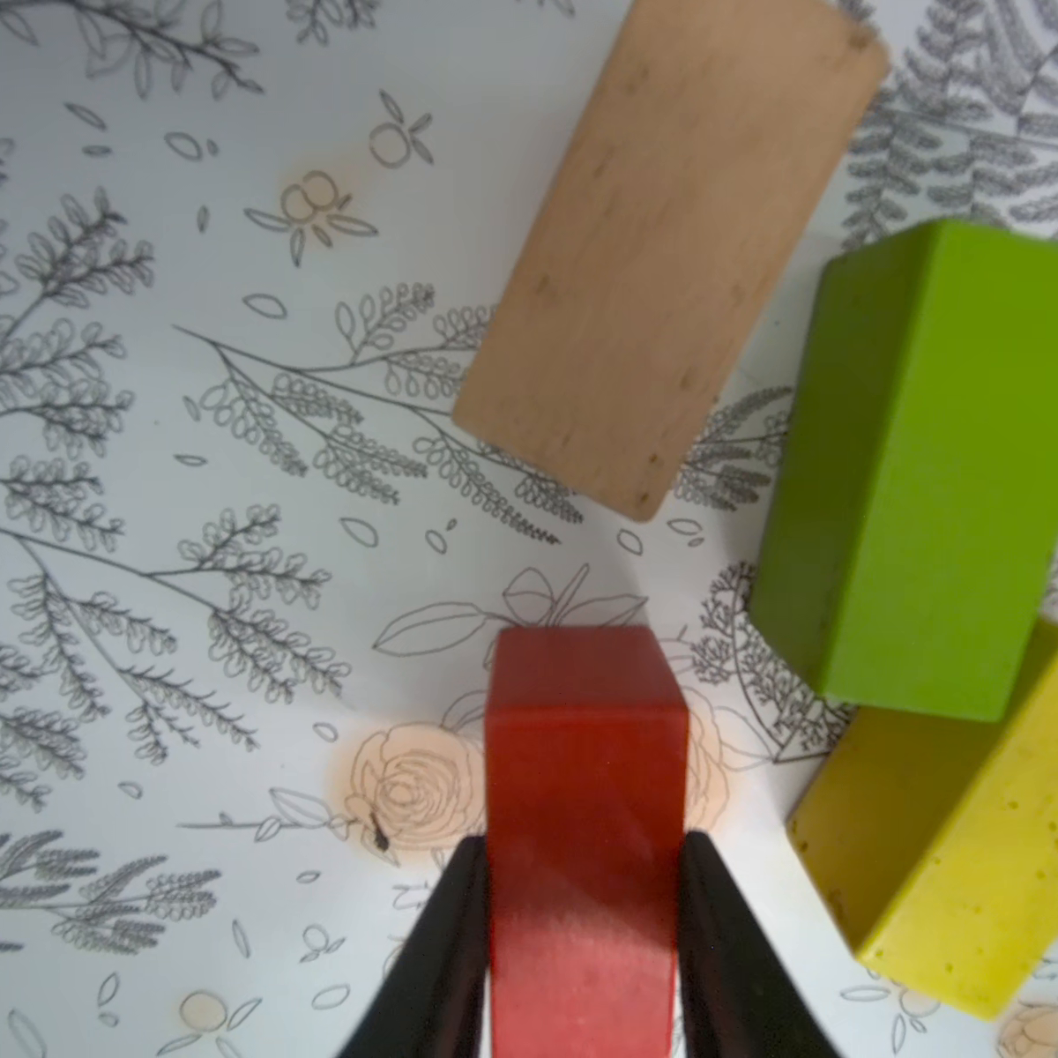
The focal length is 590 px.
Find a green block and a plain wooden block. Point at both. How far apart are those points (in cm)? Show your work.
Green block: pixel (939, 466), depth ≈ 7.9 cm
Plain wooden block: pixel (664, 257), depth ≈ 7.1 cm
Gap across the image ≈ 4.4 cm
Depth gap = 7.9 - 7.1 = 0.8 cm
Straight-line distance = √(gap across the image² + depth gap²) = √(4.4² + 0.8²) = 4.5 cm
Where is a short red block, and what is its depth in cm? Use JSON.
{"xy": [585, 778], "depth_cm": 8.2}
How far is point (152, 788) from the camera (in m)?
0.11
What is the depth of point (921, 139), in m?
0.10
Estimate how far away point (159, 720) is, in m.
0.11
